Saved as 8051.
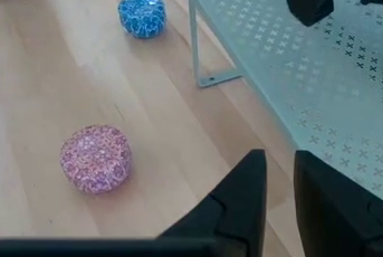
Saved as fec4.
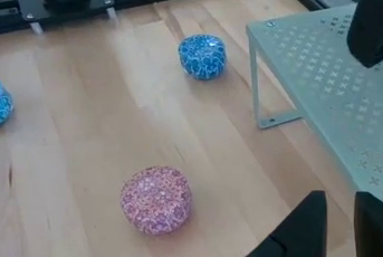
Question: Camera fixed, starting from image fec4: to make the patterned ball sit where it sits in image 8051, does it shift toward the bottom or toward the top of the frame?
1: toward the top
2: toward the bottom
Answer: 1

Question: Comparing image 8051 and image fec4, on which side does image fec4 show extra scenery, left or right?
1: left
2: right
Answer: 1

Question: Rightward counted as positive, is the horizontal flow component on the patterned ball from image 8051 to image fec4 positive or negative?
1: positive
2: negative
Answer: 1

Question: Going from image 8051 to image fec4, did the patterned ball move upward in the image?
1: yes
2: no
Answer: 2

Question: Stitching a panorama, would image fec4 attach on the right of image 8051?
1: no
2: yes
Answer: 1

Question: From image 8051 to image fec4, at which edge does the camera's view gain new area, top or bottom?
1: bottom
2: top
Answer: 2

